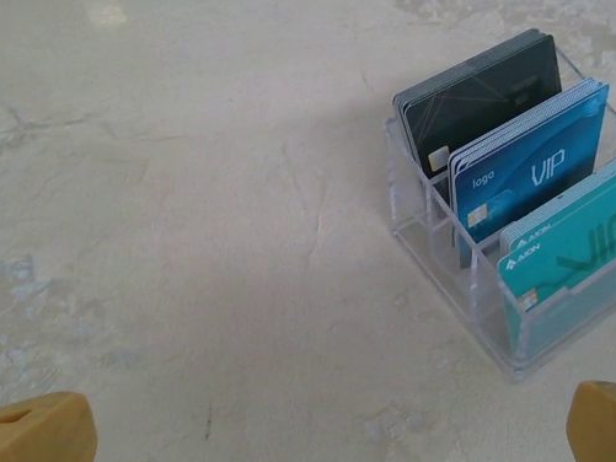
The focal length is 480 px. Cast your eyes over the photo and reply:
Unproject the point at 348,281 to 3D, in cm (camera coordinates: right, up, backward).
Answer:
(2.1, -2.6, -24.3)

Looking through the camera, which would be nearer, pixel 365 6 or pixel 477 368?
pixel 477 368

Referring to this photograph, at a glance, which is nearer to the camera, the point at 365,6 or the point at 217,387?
the point at 217,387

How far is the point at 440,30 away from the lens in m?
0.333

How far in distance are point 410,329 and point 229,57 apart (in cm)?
21.9

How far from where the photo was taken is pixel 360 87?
0.309 meters

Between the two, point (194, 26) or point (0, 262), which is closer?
point (0, 262)

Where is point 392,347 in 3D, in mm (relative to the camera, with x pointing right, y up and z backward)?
(40, -55, -226)

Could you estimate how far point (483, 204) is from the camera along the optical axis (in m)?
0.207

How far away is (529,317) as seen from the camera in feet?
0.610

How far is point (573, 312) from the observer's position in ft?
0.667

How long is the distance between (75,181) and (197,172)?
71 mm

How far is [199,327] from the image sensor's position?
0.772ft

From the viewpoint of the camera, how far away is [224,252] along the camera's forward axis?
0.255 metres

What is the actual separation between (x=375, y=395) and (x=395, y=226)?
0.087 metres

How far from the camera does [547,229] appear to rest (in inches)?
7.70

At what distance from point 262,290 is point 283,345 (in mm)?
31
